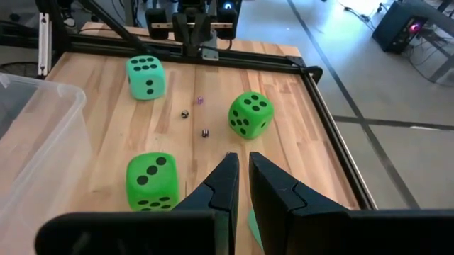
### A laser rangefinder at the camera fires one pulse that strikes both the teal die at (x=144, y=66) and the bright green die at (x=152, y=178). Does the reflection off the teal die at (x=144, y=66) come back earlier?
no

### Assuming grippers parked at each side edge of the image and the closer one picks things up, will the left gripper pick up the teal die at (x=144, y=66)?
yes

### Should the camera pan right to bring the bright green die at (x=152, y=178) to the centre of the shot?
no

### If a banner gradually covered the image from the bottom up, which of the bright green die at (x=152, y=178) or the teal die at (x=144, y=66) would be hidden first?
the bright green die

